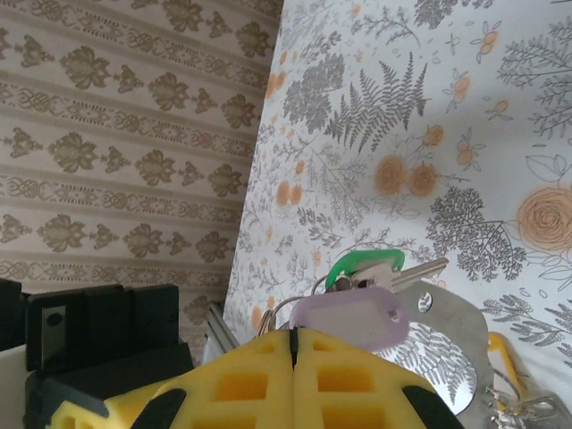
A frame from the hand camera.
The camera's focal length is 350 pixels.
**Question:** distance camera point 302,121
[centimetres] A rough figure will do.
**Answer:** 50 cm, roughly.

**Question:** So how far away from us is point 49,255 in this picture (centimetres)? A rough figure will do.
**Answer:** Its depth is about 60 cm.

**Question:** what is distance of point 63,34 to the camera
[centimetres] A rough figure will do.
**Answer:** Roughly 55 cm.

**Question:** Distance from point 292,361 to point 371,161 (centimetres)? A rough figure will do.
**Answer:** Straight line: 32 cm.

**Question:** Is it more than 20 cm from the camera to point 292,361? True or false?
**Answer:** False

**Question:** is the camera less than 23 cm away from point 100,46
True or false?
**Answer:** False

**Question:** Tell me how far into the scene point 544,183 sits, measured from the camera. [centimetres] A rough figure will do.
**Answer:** Looks like 22 cm.

